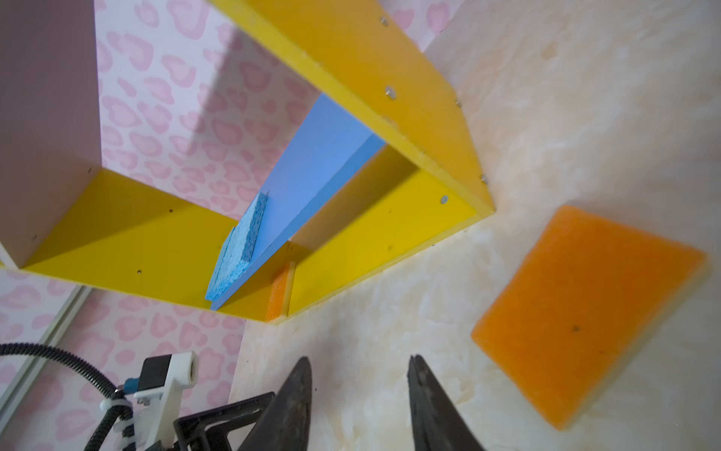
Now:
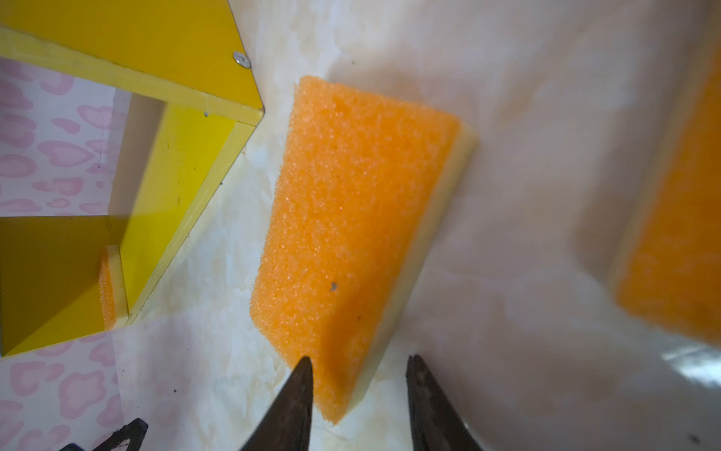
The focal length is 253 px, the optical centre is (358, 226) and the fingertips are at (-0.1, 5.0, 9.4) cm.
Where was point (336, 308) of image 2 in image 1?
[576, 343]
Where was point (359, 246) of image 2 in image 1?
[607, 307]
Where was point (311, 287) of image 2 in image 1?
[550, 327]
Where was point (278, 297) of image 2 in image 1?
[510, 329]
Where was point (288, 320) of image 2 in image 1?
[519, 345]
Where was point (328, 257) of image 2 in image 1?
[572, 309]
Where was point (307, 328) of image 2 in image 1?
[540, 353]
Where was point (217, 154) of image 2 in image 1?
[447, 227]
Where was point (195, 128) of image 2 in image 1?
[429, 207]
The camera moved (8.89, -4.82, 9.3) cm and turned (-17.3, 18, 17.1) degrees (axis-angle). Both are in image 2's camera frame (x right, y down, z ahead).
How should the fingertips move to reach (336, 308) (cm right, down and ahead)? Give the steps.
Same point in image 1: (576, 343)
Lens distortion: small
Corrected for the turn = (576, 343) rotated by (17.3, -18, -17.1) degrees = (466, 205)
Parallax in x = 466 - 336 = 130 px
Pixels from centre = 466 - 358 = 108 px
Depth = (focal length * move right - pixels from centre * move ahead) / parallax = (253 * 8.89 - 108 * 9.3) / 130 = (2249.17 - 1004.4) / 130 = 1244.77 / 130 = 9.6 cm
Right of the camera ~ -0.8 cm
Down from the camera ~ 2.9 cm
Offset = (right, down, depth) - fingertips = (-0.8, 2.9, 9.6) - (-0.1, 5.0, 9.4) = (-0.7, -2.1, 0.2) cm
Would closing now pinch that exact spot? no
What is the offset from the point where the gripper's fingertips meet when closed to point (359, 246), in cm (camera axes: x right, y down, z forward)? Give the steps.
Same point in image 1: (607, 307)
Lens distortion: small
Corrected for the turn = (607, 307) rotated by (17.3, -18, -17.1) degrees = (483, 171)
Parallax in x = 483 - 359 = 124 px
Pixels from centre = 483 - 358 = 125 px
Depth = (focal length * move right - pixels from centre * move ahead) / parallax = (253 * 8.89 - 125 * 9.3) / 124 = (2249.17 - 1162.5) / 124 = 1086.67 / 124 = 8.8 cm
Right of the camera = (x - centre x) * depth / focal length = (359 - 358) * 8.8 / 253 = 0.0 cm
Down from the camera = (y - centre y) * depth / focal length = (246 - 226) * 8.8 / 253 = 0.7 cm
Offset = (right, down, depth) - fingertips = (0.0, 0.7, 8.8) - (-0.1, 5.0, 9.4) = (0.1, -4.3, -0.6) cm
Would closing now pinch that exact spot? no
